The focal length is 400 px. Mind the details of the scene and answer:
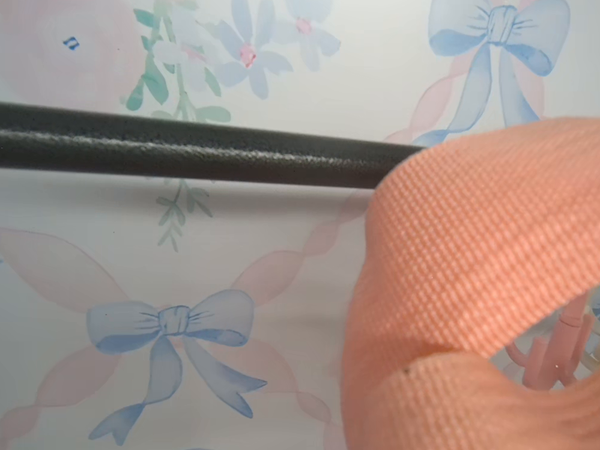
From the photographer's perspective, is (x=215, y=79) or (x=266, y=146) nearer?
(x=266, y=146)

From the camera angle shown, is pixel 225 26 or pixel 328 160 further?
pixel 225 26

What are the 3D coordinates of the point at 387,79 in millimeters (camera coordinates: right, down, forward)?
(78, -117, 355)

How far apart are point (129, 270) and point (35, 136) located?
0.27 meters

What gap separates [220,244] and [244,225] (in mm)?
27

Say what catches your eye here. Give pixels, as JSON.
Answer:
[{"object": "pink hook", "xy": [548, 360]}]

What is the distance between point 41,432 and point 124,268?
0.18 metres

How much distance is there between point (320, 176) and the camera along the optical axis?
0.513 ft

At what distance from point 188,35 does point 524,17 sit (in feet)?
0.94

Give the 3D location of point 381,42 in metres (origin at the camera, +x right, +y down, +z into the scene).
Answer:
(0.071, -0.141, 0.345)

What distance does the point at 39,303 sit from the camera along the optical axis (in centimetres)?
37.9

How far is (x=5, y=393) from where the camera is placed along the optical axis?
1.321ft

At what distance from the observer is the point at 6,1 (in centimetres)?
31.1

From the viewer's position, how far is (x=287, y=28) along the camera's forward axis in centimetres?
33.4

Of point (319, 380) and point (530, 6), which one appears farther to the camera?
point (319, 380)

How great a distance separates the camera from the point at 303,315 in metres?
0.42

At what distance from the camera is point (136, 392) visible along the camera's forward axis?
1.385 feet

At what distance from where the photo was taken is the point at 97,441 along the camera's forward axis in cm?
43.4
